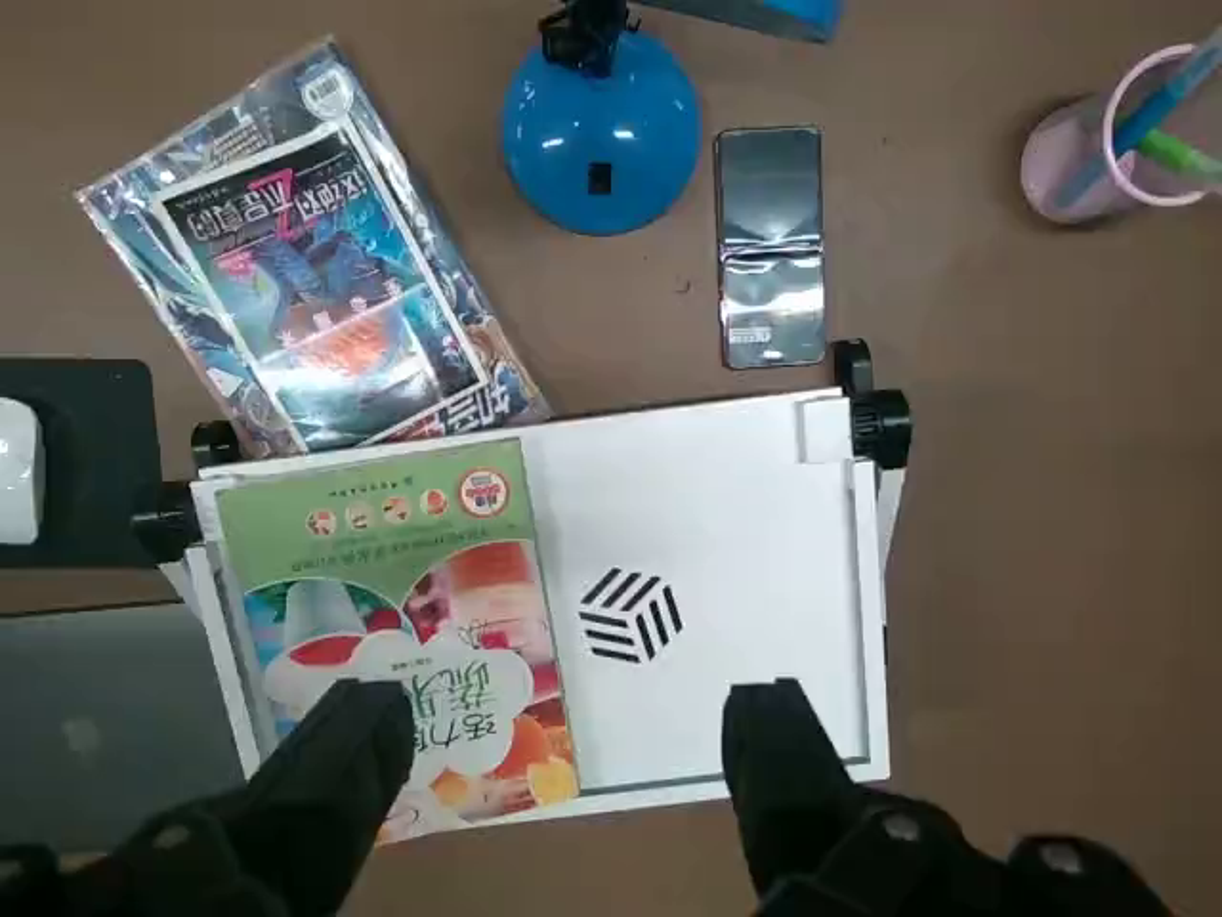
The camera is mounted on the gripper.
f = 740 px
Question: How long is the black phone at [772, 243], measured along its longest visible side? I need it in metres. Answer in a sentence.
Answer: From one end to the other, the black phone at [772, 243] is roughly 0.168 m.

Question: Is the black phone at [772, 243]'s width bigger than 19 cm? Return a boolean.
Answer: false

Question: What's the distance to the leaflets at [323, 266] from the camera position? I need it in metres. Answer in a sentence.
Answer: From where the picture was taken, the leaflets at [323, 266] is about 0.514 m away.

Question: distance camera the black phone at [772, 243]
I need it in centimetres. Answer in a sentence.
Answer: The camera sees the black phone at [772, 243] at a depth of 53.3 cm.

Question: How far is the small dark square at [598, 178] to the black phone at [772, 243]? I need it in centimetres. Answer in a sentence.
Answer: In the real scene, the small dark square at [598, 178] and the black phone at [772, 243] are separated by 13.4 cm, point to point.

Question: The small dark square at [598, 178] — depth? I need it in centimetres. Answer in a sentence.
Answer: The distance between the lens and the small dark square at [598, 178] is 49.6 cm.

